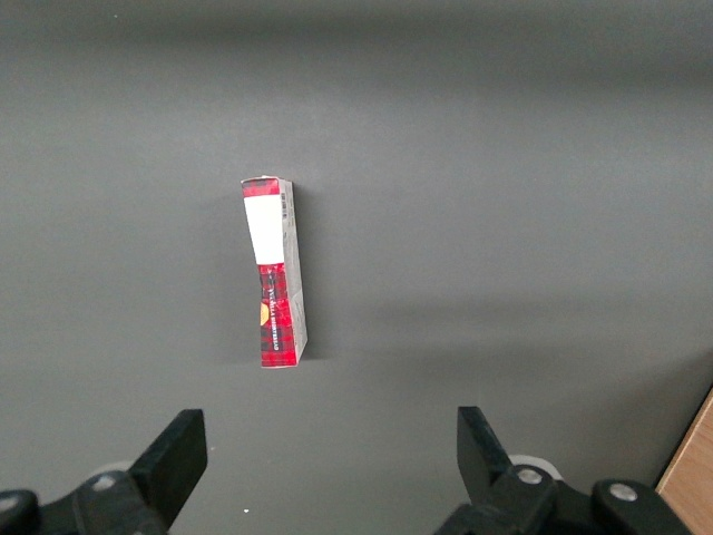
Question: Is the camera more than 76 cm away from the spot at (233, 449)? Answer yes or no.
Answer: No.

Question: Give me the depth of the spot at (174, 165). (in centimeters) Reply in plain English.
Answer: From where the picture was taken, the spot at (174, 165) is about 51.0 cm away.

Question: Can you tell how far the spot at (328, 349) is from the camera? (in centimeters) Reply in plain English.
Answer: The range from the camera to the spot at (328, 349) is 55.7 cm.

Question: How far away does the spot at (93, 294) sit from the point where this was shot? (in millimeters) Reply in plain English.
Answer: The z-distance from the camera to the spot at (93, 294) is 540 mm.

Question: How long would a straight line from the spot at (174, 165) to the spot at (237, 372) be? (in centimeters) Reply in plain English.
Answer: The real-world distance between the spot at (174, 165) and the spot at (237, 372) is approximately 27.0 cm.

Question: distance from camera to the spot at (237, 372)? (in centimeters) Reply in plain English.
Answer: The spot at (237, 372) lies at roughly 56.2 cm from the camera.

